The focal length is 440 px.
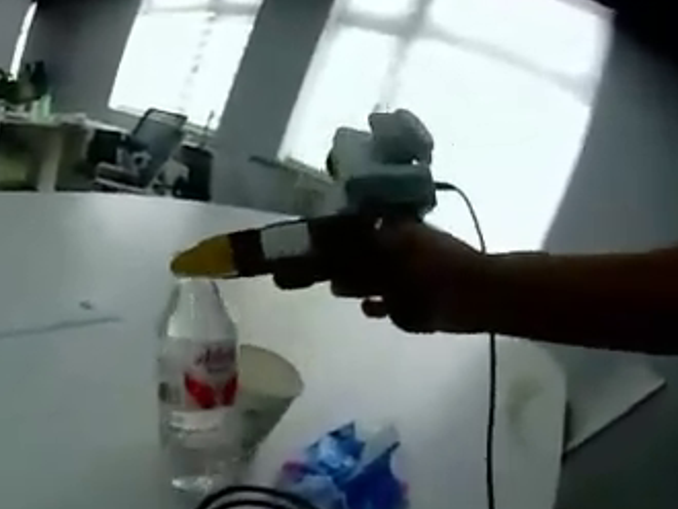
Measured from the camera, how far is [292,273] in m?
0.271

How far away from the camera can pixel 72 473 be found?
0.801 ft

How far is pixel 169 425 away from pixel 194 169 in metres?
2.583

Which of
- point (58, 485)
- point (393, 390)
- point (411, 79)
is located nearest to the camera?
point (58, 485)

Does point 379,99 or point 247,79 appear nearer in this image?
point 379,99

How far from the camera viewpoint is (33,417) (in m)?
0.273

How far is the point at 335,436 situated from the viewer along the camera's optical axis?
0.413 meters

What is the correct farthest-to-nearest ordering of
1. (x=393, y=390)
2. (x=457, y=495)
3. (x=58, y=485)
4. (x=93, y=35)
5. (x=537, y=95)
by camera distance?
(x=93, y=35), (x=537, y=95), (x=393, y=390), (x=457, y=495), (x=58, y=485)

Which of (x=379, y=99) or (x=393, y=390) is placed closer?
(x=393, y=390)

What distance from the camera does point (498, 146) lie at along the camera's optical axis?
89.62 inches

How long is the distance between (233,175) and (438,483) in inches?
102.04

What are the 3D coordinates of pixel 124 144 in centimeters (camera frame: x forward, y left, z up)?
(274.1, 143.5, 85.0)

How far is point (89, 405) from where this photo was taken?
0.315m

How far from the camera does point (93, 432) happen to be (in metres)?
0.289

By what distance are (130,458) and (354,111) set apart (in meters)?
2.712

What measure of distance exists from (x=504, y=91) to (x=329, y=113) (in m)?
1.157

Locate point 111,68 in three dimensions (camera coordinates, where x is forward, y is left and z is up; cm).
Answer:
(389.9, 220.5, 214.4)

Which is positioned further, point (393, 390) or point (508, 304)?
point (393, 390)

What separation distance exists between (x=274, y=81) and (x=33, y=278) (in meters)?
2.832

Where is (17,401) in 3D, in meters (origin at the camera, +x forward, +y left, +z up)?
(0.280, 0.273, -0.113)

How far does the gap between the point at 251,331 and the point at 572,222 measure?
6.649 feet

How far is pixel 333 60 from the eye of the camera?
9.153 ft

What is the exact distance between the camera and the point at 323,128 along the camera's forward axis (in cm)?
286.2
